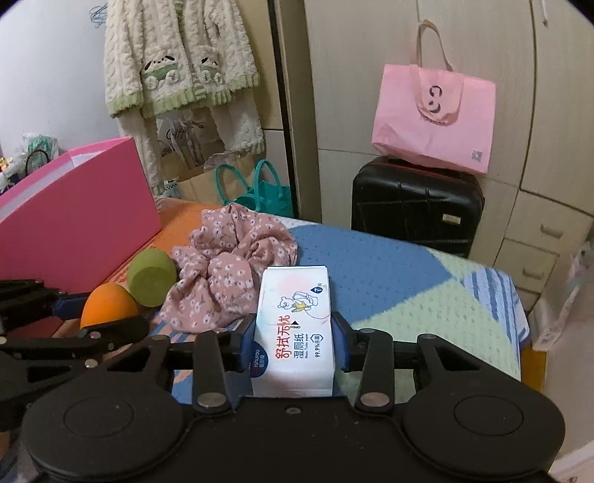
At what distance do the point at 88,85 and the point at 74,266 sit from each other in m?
1.370

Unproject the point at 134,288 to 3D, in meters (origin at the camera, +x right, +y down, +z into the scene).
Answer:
(-0.115, 0.022, 0.177)

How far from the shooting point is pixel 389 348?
8.2 cm

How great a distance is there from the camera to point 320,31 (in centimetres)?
64.2

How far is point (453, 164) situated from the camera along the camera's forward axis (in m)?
0.572

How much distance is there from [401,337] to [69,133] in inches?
60.29

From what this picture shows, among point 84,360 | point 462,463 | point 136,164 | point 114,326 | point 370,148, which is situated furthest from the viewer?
point 370,148

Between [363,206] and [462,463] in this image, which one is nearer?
[462,463]

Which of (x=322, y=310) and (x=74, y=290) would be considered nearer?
(x=322, y=310)

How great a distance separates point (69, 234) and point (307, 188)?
1022 mm

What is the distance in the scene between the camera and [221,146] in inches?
49.30

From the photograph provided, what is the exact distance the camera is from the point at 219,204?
102.3 centimetres

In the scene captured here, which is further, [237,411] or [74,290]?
[74,290]

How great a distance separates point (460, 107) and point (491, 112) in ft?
0.270

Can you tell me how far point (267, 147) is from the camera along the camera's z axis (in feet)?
3.819

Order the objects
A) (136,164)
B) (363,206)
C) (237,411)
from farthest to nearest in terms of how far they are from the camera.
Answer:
(363,206), (136,164), (237,411)

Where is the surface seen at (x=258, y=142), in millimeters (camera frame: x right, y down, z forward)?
(-142, -501, 1120)

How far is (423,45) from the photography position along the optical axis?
53.3 cm

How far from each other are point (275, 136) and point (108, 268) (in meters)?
1.033

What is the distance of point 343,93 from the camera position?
2.451 ft

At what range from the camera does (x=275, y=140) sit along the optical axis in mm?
1119

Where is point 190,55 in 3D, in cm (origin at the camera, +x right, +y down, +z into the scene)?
(-34.2, -68.5, 70.3)

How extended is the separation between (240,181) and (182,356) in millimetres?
1051
